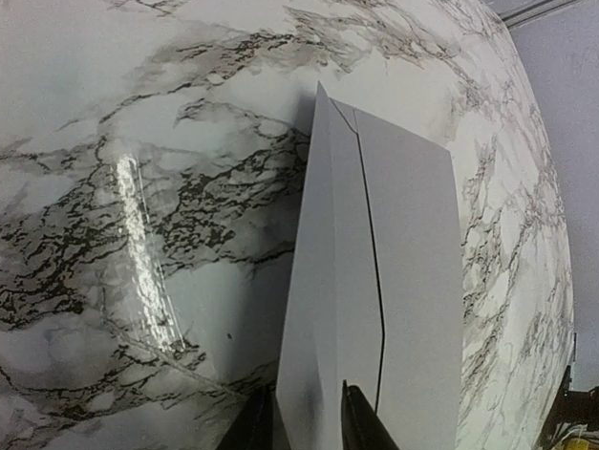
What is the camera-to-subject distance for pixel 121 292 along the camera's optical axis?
0.085m

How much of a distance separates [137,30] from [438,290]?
195 millimetres

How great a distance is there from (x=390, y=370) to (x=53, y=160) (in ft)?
0.535

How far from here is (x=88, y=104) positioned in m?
0.085

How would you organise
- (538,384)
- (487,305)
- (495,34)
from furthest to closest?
1. (495,34)
2. (538,384)
3. (487,305)

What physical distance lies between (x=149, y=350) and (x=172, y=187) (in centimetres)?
5.2

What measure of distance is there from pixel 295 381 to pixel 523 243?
11.62 inches

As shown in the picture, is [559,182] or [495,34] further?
[559,182]

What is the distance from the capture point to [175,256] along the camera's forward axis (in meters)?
0.096

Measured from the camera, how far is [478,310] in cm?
20.3

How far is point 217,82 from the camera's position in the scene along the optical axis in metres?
0.113

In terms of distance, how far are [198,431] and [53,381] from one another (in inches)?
1.97

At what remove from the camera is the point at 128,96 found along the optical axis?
93mm

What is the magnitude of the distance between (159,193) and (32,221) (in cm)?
4.2

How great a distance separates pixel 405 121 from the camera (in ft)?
0.586

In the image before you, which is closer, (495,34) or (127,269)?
(127,269)

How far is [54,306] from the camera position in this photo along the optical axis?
0.239ft

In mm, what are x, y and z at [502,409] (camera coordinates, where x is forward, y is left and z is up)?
(227, -191, -172)

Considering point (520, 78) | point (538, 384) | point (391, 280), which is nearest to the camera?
point (391, 280)

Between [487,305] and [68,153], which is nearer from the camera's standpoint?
[68,153]

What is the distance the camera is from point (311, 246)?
12.3 centimetres

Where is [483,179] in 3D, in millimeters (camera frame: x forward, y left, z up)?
(236, -152, 39)

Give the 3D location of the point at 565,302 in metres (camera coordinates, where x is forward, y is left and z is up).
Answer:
(0.419, -0.463, -0.132)
